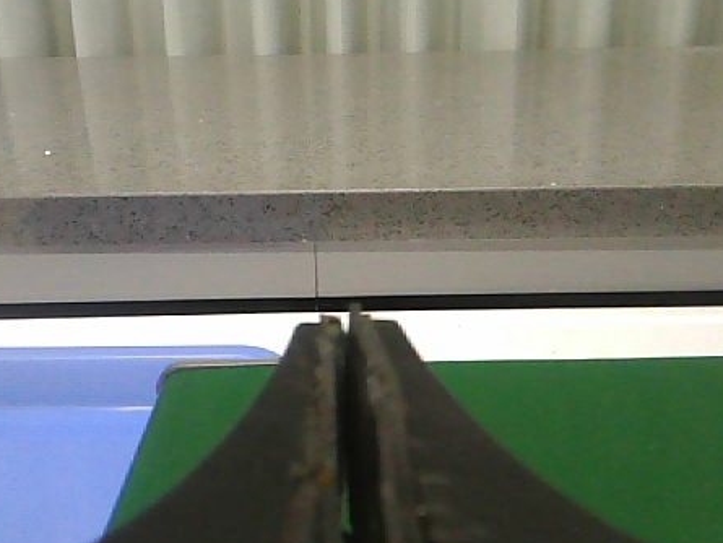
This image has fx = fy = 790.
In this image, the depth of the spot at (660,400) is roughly 370 millimetres.
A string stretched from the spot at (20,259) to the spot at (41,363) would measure 131 millimetres.
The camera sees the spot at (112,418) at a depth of 475 millimetres.
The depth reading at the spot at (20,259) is 579 millimetres.
